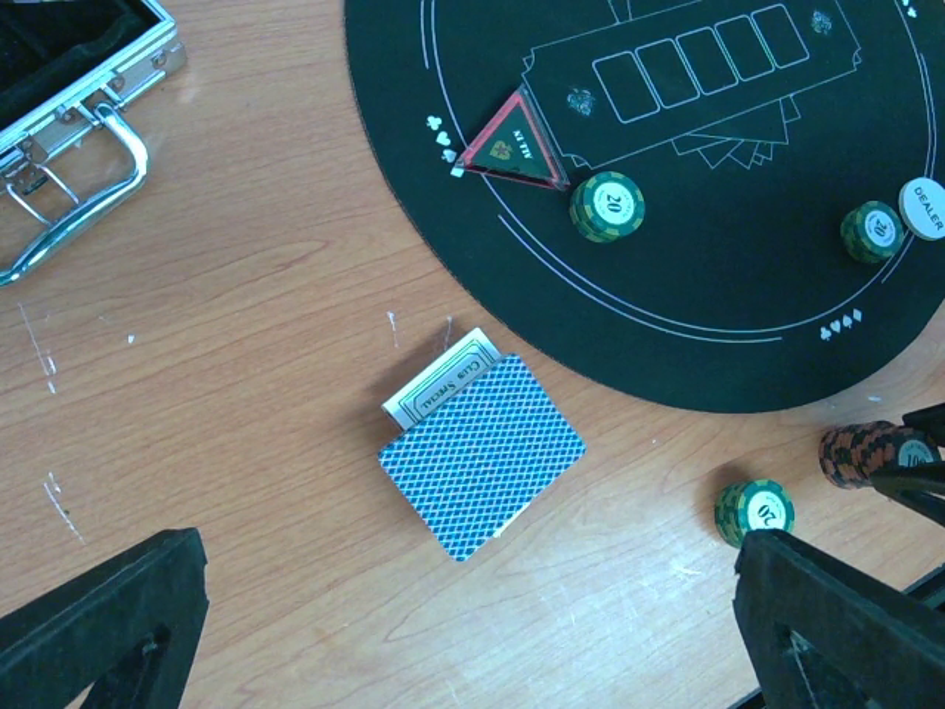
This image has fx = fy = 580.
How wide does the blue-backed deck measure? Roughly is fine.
8 centimeters
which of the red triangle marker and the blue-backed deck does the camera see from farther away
the red triangle marker
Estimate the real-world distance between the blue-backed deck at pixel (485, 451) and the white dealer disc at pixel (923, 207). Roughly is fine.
39 centimeters
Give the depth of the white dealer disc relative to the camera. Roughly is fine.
42 centimeters
